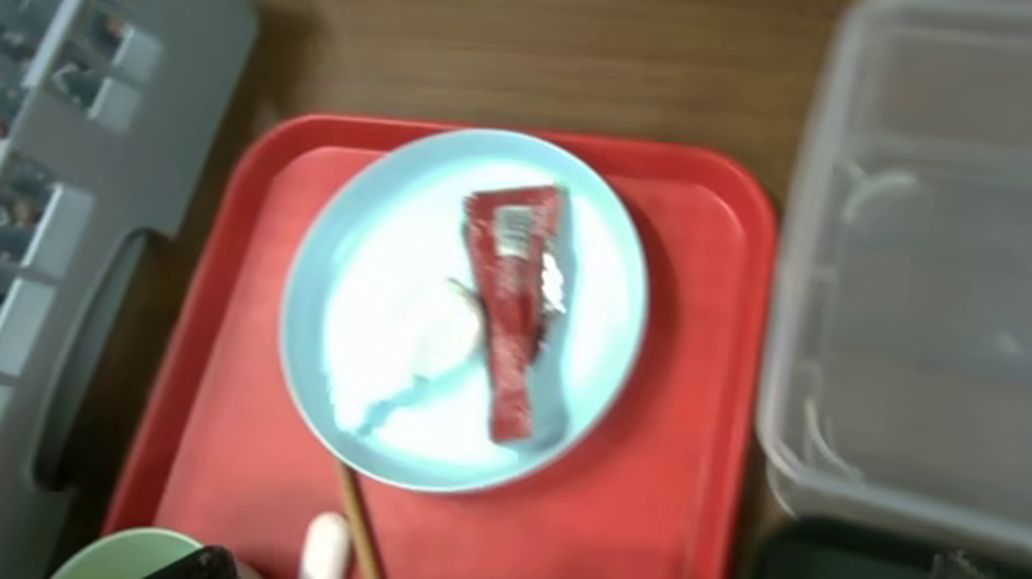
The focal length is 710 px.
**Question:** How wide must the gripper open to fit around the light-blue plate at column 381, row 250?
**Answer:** Roughly 186 mm.

